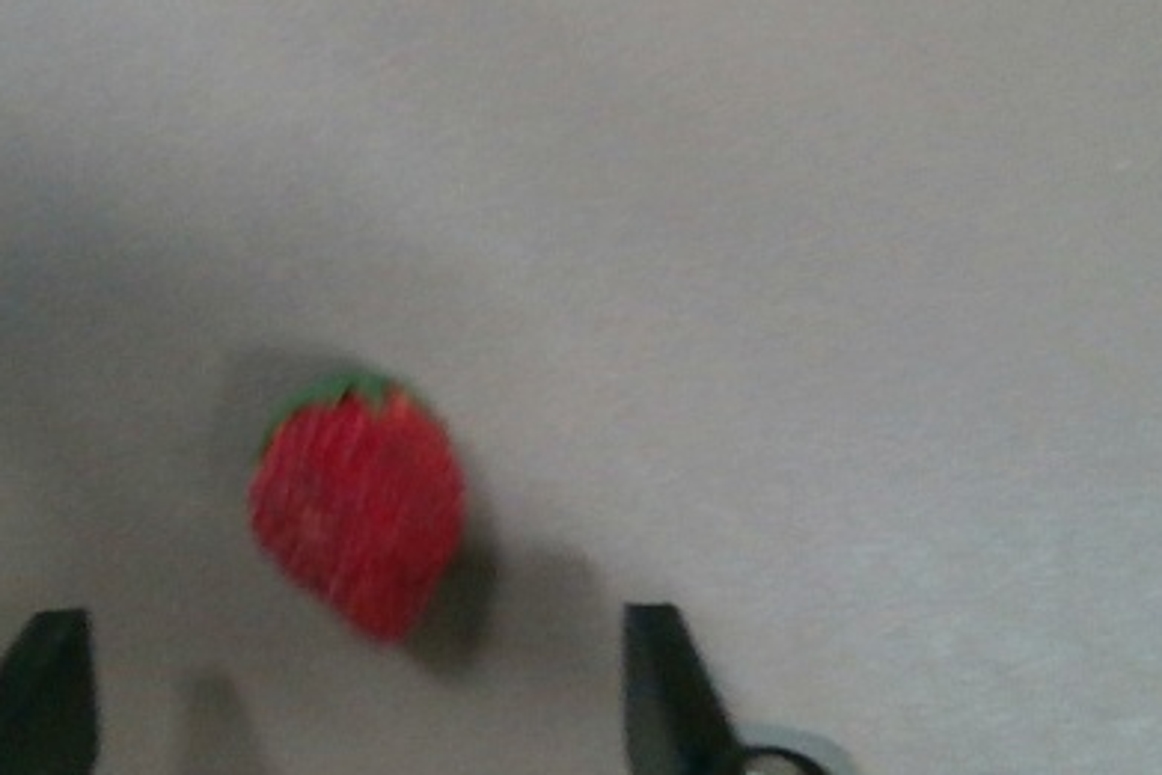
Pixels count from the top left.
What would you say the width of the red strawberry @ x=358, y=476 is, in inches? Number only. 1.3
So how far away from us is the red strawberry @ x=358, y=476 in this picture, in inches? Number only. 6.6
